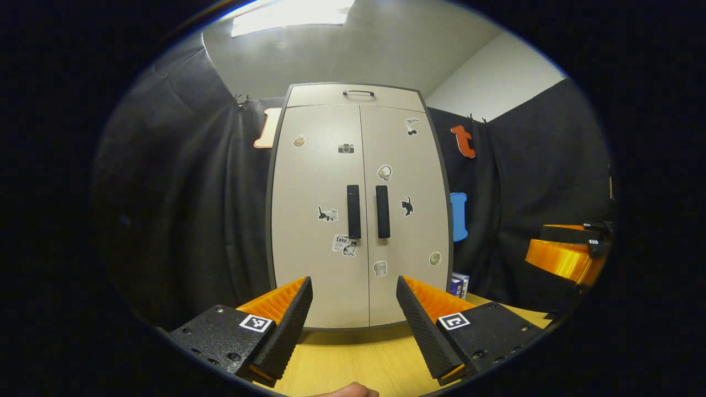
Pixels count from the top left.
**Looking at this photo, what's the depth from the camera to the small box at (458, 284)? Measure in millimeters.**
414 mm

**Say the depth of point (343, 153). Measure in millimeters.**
462 mm

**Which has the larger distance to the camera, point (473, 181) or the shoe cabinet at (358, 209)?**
point (473, 181)

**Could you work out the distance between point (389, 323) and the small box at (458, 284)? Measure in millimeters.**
247 mm

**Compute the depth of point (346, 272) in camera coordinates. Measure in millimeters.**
412 mm

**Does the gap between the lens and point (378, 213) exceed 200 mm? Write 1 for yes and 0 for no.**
1

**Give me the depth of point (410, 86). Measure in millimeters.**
1720 mm

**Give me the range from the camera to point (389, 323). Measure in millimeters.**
398 mm

